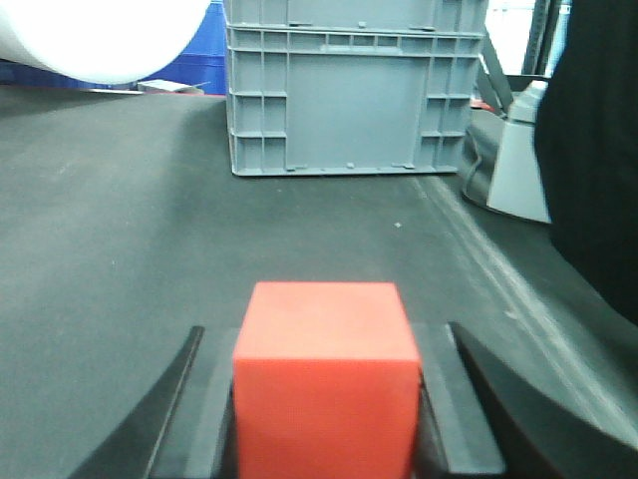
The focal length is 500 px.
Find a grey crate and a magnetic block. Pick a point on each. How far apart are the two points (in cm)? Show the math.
Grey crate: at (349, 90), depth ≈ 79.9 cm
Magnetic block: at (326, 383), depth ≈ 8.7 cm
Offset in the image plane ≈ 24.8 cm
Depth offset = 79.9 - 8.7 = 71.2 cm
Straight-line distance = √(offset in the image plane² + depth offset²) = √(24.8² + 71.2²) = 75.4 cm
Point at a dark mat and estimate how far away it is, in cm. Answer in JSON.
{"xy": [121, 230], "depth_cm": 64.5}
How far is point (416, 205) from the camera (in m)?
0.769
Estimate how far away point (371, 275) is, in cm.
57.9
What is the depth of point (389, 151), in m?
0.851
